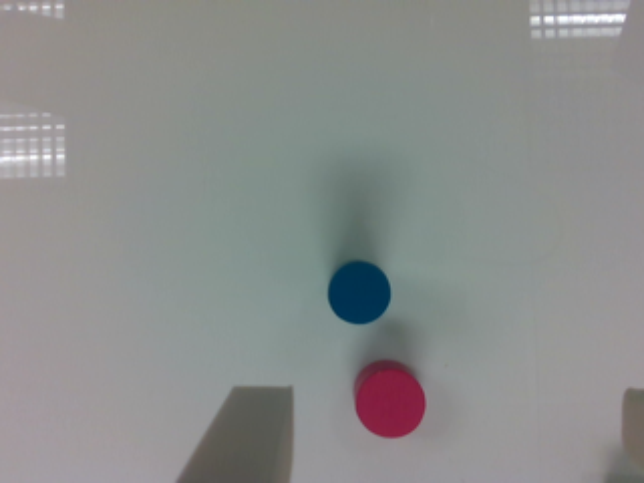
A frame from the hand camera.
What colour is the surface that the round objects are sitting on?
The surface is a pale, whitish grey.
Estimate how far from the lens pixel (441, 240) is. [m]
0.337 meters.
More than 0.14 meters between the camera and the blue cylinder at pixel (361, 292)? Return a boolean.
True
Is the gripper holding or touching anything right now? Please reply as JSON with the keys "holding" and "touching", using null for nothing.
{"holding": null, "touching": null}
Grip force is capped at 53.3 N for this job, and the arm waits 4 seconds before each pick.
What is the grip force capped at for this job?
53.3 N
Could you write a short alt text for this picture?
Two round-topped objects, one blue and one pinkish red, stand on a glossy pale surface beneath an open gripper.
